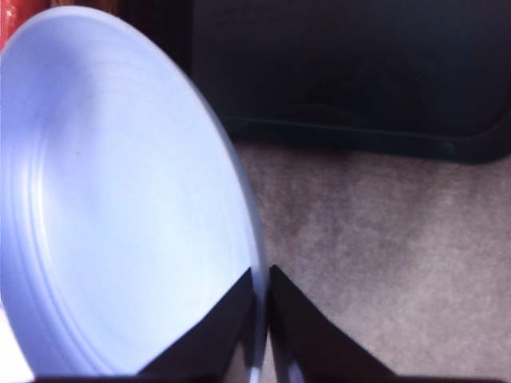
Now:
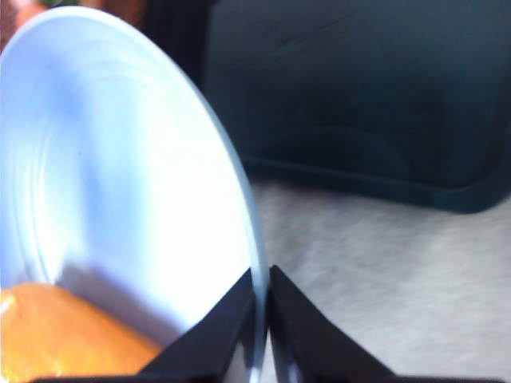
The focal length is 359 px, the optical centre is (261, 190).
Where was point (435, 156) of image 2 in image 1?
[445, 103]
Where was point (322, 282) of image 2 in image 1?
[324, 245]
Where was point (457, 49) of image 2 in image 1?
out of view
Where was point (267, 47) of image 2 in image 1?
out of view
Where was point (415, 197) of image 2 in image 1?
[423, 149]
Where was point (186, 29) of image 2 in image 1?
out of view
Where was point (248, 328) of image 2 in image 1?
on the gripper
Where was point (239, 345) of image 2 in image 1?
on the gripper
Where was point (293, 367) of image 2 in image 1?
on the gripper
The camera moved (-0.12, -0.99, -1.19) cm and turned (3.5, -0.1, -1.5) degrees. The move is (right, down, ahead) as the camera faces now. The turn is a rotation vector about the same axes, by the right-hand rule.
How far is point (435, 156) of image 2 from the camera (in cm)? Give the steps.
In image 1: (445, 103)
Lens distortion: small
Corrected for the turn = (445, 103) rotated by (-3.5, 0.1, 1.5) degrees = (445, 131)
Disparity in y = 131 - 156 = -25 px
Pixels from centre = 131 - 190 = -59 px
Depth = (focal length × move down - pixels from centre × move ahead) / disparity = (359 × (-0.99) - (-59) × (-1.19)) / (-25) = (-355.41 - 70.21) / (-25) = -425.62 / (-25) = 17.0 cm
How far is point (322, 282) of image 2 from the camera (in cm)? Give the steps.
In image 1: (324, 245)
Lens distortion: small
Corrected for the turn = (324, 245) rotated by (-3.5, 0.1, 1.5) degrees = (324, 269)
Disparity in y = 269 - 282 = -13 px
Pixels from centre = 269 - 190 = 79 px
Depth = (focal length × move down - pixels from centre × move ahead) / disparity = (359 × (-0.99) - 79 × (-1.19)) / (-13) = (-355.41 - (-94.01)) / (-13) = -261.4 / (-13) = 20.1 cm
